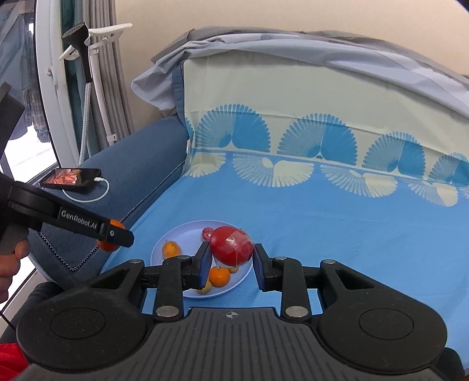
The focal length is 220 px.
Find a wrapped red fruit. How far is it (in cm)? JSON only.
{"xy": [231, 245], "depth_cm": 13.2}
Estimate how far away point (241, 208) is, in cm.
56.5
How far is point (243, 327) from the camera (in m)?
0.05
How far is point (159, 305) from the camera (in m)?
0.06
